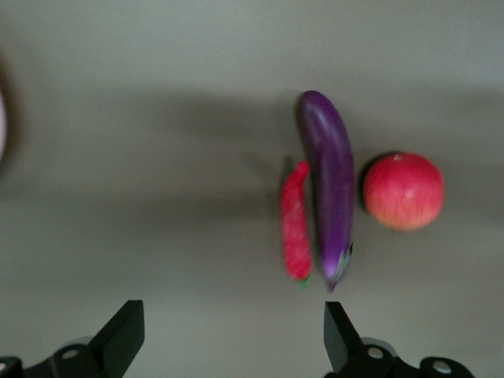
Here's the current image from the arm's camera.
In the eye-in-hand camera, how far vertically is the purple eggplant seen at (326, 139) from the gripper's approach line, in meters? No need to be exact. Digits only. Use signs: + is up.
0.10
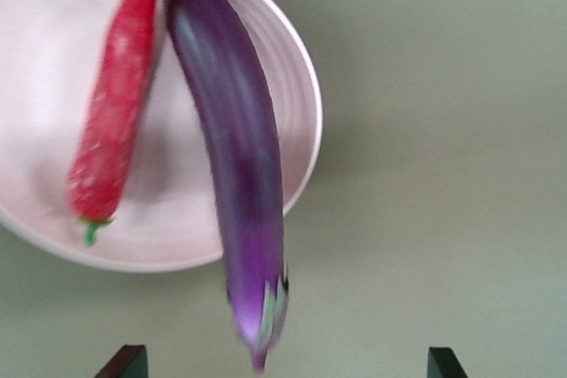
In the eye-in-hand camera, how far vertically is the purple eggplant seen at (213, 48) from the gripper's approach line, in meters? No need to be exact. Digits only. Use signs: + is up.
0.12
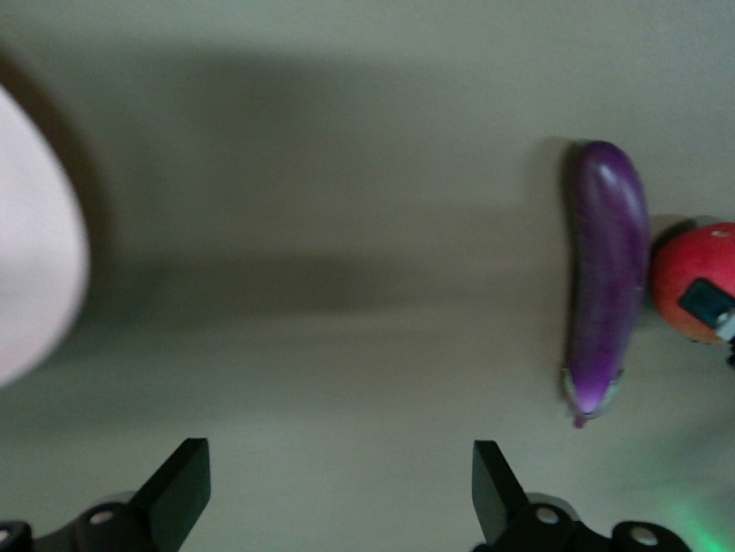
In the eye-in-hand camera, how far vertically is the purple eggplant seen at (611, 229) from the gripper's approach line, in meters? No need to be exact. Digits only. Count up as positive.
0.08
